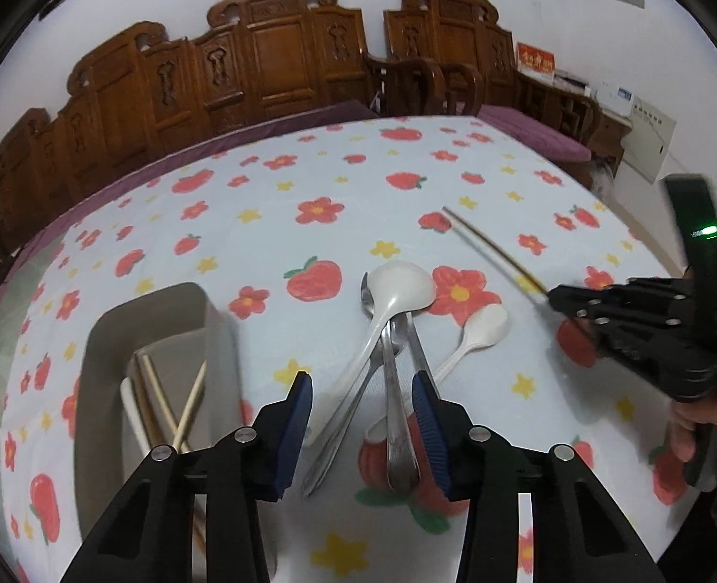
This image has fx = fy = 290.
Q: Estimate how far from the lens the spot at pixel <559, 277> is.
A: Roughly 9.7 in
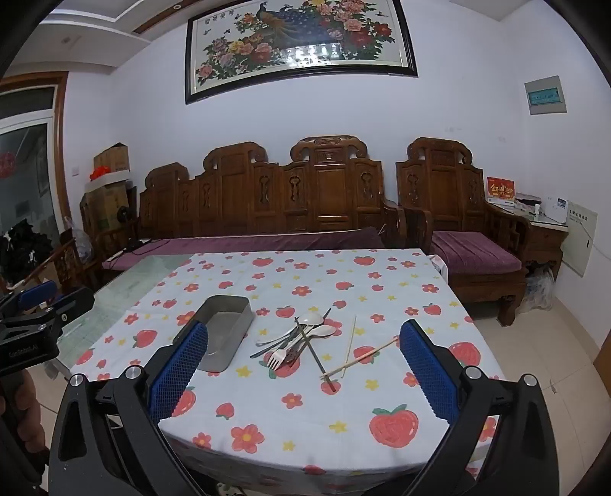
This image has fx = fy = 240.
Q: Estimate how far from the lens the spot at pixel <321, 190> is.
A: Roughly 60.5 in
